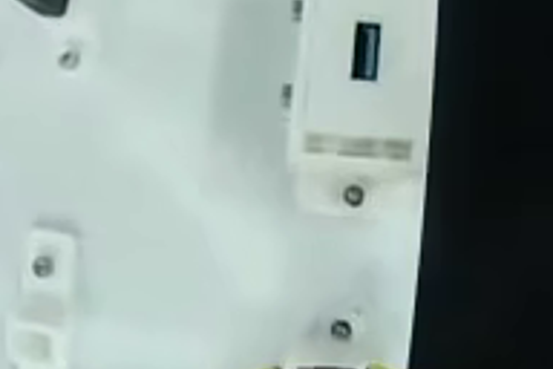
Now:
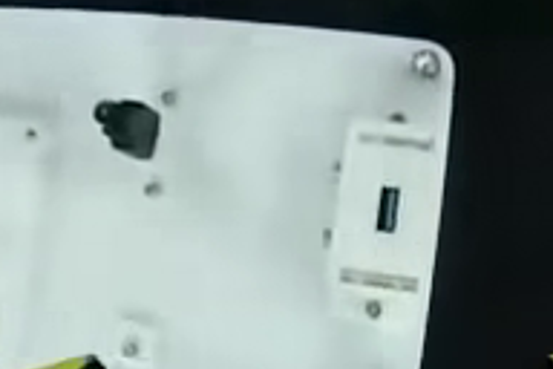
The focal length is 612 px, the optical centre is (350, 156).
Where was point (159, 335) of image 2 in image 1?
[79, 246]
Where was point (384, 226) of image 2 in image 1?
[362, 73]
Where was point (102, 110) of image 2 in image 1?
out of view
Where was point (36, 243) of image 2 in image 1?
out of view
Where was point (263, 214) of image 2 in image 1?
[206, 78]
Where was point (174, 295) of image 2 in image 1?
[95, 191]
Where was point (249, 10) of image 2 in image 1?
out of view
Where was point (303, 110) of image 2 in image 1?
out of view
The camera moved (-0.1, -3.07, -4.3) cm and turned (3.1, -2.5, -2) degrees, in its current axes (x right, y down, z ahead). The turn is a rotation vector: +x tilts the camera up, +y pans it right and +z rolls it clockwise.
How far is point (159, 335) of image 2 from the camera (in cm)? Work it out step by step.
Same point in image 1: (79, 246)
Lens distortion: too large to triangulate
Depth by eye ≈ 18.8 cm
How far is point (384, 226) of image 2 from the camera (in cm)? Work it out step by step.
Same point in image 1: (362, 73)
Lens distortion: small
Without the rotation = (362, 73) rotated by (-3.1, 2.5, 2) degrees = (391, 107)
Parallax in y = 107 - 226 = -119 px
Pixels from centre = 107 - 156 = -49 px
Depth = (focal length * move down - pixels from centre * move ahead) / parallax = (612 * (-3.07) - (-49) * (-4.3)) / (-119) = (-1878.84 - 210.7) / (-119) = -2089.54 / (-119) = 17.6 cm
